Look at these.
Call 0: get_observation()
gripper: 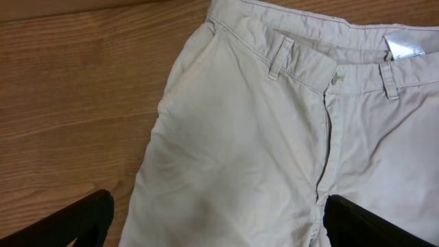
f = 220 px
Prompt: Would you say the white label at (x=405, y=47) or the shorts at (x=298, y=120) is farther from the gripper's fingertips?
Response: The white label.

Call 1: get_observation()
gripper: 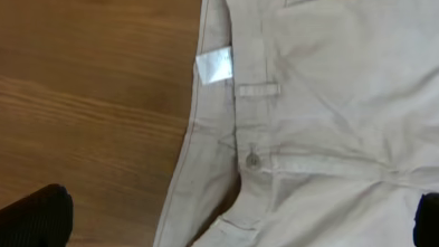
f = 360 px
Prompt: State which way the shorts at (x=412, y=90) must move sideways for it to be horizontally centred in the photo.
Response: Left.

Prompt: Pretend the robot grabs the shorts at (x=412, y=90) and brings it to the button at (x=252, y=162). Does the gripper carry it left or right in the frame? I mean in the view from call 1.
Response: Left.

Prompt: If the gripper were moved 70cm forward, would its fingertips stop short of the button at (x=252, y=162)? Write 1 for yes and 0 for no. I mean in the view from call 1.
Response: 0

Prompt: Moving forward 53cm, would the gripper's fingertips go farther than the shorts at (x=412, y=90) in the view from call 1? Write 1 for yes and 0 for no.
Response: 1

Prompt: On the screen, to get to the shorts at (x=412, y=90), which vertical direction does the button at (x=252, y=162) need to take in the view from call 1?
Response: Up.

